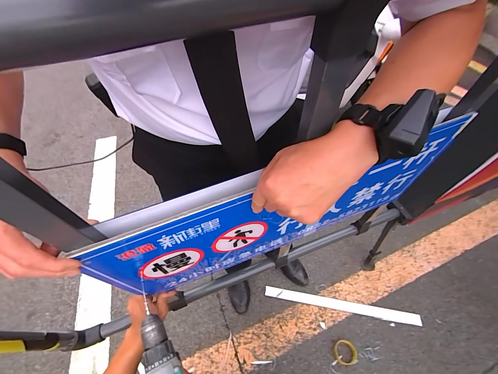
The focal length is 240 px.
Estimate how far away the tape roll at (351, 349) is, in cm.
96.6
